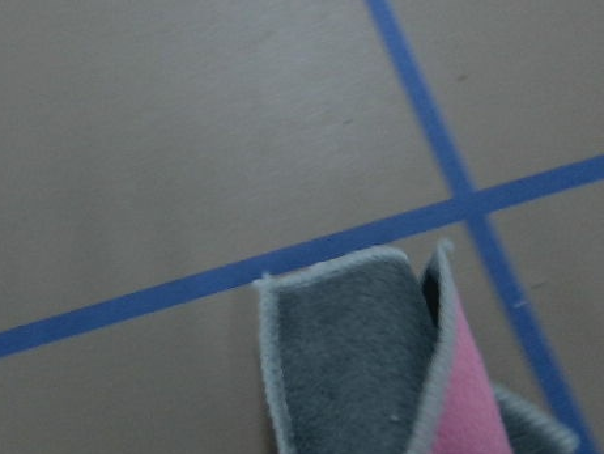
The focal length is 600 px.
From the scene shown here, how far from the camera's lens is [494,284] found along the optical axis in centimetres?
23.8

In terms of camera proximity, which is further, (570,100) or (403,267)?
(570,100)

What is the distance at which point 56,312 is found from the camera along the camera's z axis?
237mm

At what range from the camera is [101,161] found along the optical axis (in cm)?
25.8

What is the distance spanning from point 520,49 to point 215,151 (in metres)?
0.142

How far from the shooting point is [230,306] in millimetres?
237

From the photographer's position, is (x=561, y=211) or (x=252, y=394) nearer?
(x=252, y=394)

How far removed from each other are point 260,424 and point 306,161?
4.22 inches

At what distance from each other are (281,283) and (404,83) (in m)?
0.107

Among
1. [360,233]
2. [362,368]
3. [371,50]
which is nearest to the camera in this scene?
[362,368]

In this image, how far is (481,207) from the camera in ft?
0.816

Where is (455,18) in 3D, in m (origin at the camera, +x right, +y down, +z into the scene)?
(0.069, -0.094, 0.278)

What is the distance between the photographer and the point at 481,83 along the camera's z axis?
0.875 feet

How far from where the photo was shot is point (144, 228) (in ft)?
0.814

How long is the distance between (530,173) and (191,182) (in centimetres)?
14.0

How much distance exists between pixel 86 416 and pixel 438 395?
129mm

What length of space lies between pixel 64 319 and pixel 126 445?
5.5 cm

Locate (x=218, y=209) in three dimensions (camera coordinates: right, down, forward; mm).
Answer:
(-35, -7, 250)

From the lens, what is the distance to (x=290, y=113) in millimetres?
264

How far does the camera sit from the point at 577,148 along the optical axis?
0.256m

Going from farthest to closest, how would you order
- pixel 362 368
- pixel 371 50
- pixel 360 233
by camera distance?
pixel 371 50 > pixel 360 233 > pixel 362 368

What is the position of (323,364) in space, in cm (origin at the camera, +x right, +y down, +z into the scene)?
(0.7, 4.8, 21.3)

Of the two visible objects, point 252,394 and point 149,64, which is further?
point 149,64
